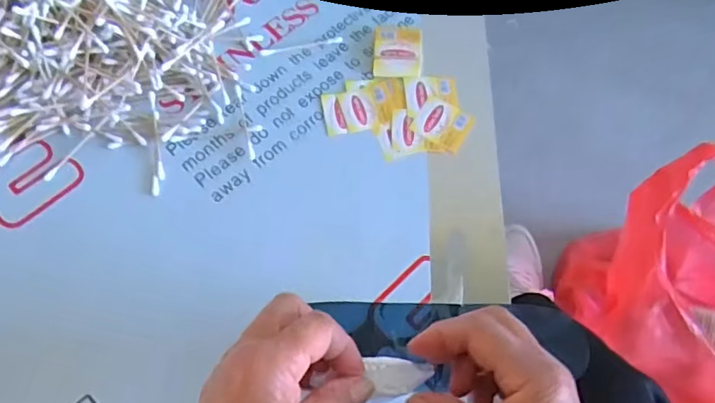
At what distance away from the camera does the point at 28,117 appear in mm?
439

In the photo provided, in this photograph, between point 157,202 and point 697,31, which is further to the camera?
point 697,31

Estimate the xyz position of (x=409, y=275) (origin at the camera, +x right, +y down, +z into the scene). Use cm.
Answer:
(3.8, 5.4, 41.2)

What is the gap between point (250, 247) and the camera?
41.9 cm

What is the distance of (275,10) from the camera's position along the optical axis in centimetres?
50.8

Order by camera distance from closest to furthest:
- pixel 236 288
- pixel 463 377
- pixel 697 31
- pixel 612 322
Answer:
pixel 463 377
pixel 236 288
pixel 612 322
pixel 697 31

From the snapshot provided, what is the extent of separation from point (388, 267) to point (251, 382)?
17.6 centimetres

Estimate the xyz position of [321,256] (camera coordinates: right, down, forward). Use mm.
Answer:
(-27, 41, 418)

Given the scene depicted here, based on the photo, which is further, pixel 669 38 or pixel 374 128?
pixel 669 38

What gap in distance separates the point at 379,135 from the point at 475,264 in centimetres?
12.8

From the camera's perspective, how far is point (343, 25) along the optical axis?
19.80 inches

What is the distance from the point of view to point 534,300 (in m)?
0.693

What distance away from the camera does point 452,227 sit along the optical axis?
429 mm

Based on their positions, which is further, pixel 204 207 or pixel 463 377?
pixel 204 207

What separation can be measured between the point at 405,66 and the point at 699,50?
95.9cm

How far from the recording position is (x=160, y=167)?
440mm

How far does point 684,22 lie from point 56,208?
121.1cm

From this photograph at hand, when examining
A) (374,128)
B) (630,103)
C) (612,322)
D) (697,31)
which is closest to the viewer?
(374,128)

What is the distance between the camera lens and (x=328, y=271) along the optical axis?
0.413 m

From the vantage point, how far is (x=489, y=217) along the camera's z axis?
43.3cm

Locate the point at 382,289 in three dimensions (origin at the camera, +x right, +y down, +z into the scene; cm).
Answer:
(1.8, 6.4, 40.7)

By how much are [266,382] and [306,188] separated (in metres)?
0.205

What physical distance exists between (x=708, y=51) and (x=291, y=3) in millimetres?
1009
